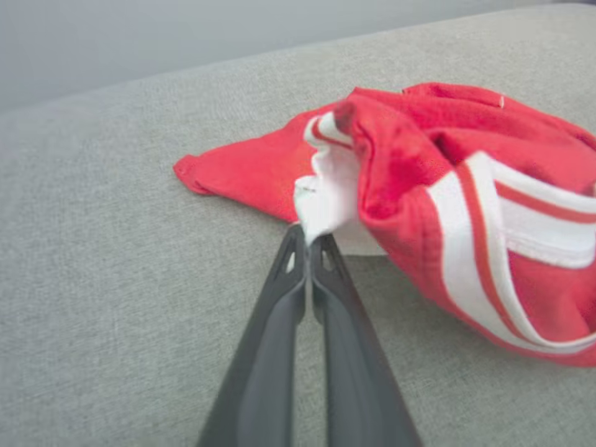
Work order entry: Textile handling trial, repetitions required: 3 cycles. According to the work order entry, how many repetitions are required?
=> 3 cycles
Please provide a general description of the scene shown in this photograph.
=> A crumpled red fabric item with white stripes lies on a grey, textured surface. Two dark gripper fingers extend from the bottom of the image and meet at a white part of the fabric. A paler area is visible beyond the edge of the surface at the top left.
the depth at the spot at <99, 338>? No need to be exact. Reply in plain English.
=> It's about 16 cm away.
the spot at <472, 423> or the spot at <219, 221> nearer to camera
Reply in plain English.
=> That's the spot at <472, 423>.
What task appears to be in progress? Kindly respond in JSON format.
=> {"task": "grasping or handling fabric", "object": "red cloth item with white stripes", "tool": "two-fingered gripper"}
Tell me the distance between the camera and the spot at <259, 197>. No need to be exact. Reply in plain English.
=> 19 cm or so.
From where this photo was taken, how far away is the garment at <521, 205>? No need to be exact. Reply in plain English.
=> It's 8 cm away.
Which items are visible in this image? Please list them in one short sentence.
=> The image shows a red and white fabric item, a grey surface and a pair of dark gripper fingers.
